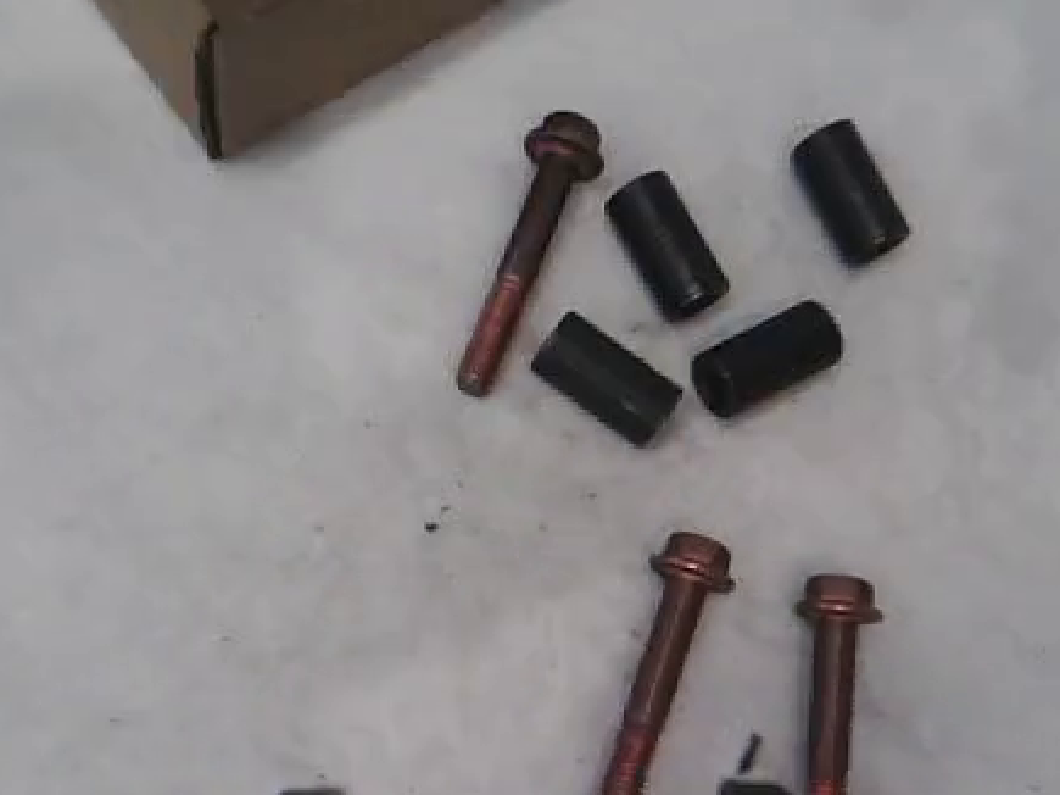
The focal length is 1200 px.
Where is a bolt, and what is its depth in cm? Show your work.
Location: (564, 145)
Opposite edges: (468, 344), (582, 117)
Size in the image = sqrt((582 - 468)^2 + (344 - 117)^2) = 254 px
Physical size ≈ 5.6 cm
Depth = focal length * physical size / size in the image = 1200 * 5.6 / 254 = 26.5 cm
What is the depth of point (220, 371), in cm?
25.6
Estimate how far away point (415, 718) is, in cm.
25.0
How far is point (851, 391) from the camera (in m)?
0.28
